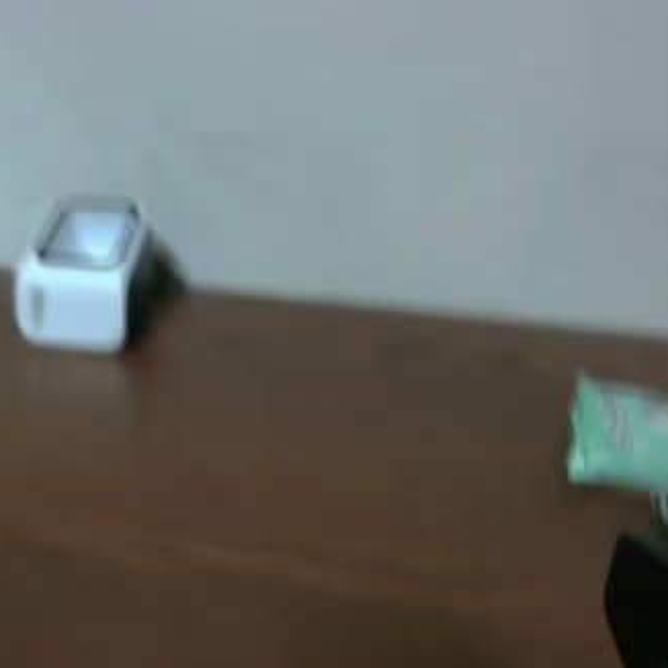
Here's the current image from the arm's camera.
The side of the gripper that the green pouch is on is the right.
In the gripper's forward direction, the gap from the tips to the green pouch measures 26.7 centimetres.
